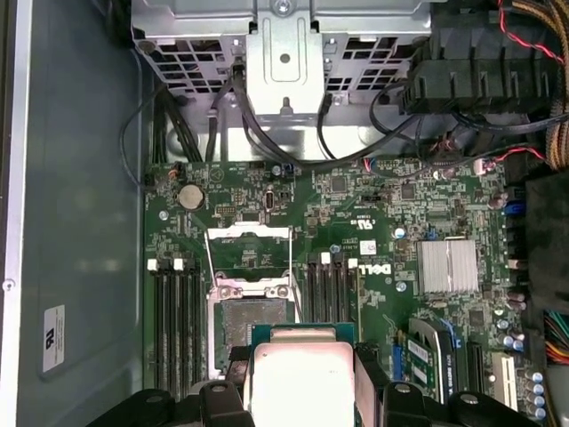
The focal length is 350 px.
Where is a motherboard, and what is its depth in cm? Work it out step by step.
Location: (253, 242)
Edges: (146, 273), (509, 286)
Size in pixels = √((509 - 146)² + (286 - 273)²) = 363 px
Actual size ≈ 29.6 cm
Distance from the camera = focal length · actual size / size in pixels = 350 · 29.6 / 363 = 28.5 cm
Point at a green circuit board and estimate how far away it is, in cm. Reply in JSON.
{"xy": [358, 217], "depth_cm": 29.4}
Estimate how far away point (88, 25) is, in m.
0.214
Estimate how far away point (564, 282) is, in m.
0.233
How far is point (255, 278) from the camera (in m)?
0.288
